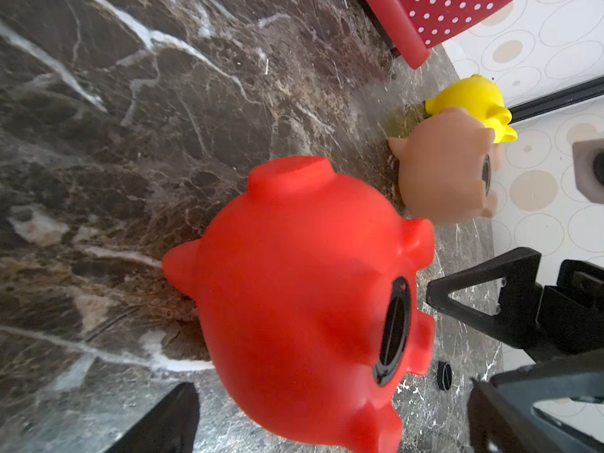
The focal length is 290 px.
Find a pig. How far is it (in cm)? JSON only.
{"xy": [297, 297], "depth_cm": 9.7}
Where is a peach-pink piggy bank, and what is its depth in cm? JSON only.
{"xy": [442, 176], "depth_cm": 29.7}
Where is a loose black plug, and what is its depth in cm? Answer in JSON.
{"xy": [442, 375], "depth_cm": 38.6}
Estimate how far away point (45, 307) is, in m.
0.112
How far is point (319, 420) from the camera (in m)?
0.102
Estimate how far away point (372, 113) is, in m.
0.332
